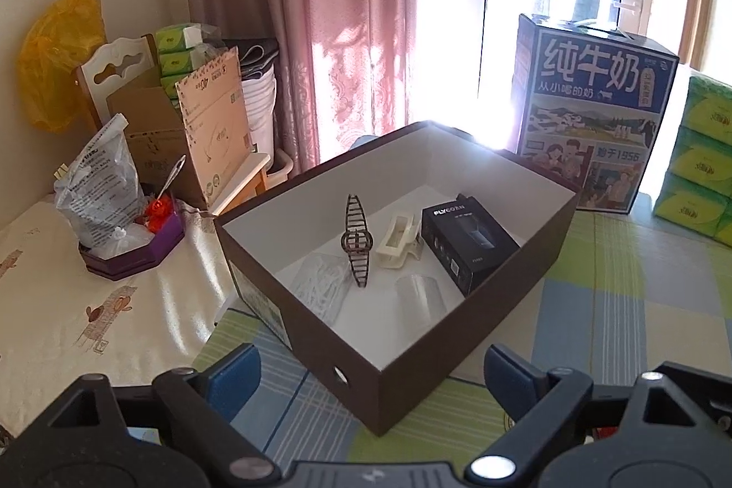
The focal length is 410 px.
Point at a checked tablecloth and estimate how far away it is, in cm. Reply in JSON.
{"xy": [631, 295], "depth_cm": 48.3}
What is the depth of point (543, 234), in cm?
41.3
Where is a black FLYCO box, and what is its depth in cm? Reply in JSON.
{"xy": [467, 243], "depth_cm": 49.2}
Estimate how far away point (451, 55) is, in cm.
155.5
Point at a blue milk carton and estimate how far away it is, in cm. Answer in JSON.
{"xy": [592, 112], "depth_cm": 50.2}
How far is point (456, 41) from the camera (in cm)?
151.7
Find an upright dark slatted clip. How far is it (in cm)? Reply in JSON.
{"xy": [357, 245], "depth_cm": 53.7}
